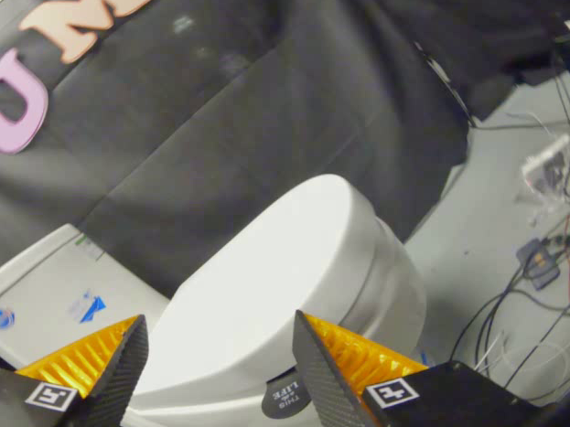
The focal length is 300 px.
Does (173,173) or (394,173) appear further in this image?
(394,173)

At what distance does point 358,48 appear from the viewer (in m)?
0.735

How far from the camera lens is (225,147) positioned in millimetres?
717

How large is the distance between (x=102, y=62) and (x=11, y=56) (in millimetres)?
340

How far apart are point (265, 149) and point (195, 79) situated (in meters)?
0.279

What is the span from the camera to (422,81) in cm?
79.1

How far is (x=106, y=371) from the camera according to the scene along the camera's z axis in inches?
3.12

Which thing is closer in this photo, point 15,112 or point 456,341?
point 456,341

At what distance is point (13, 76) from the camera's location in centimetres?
49.8

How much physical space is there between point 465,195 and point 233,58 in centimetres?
77.0

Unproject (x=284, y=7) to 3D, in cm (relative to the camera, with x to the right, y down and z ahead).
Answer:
(3.6, -68.2, 67.7)

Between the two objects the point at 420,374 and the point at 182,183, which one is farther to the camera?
the point at 182,183

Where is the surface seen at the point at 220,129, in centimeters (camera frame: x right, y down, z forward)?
(-15.6, -24.1, 70.6)

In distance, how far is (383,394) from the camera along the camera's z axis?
7.1cm

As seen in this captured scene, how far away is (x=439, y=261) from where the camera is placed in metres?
0.653

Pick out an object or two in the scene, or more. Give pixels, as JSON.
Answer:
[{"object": "white toilet lid", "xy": [274, 266]}, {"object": "bowl", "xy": [200, 423]}, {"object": "dark round sticker", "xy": [285, 396]}]

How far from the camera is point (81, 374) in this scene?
0.073 m

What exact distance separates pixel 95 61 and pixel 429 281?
1.050 m
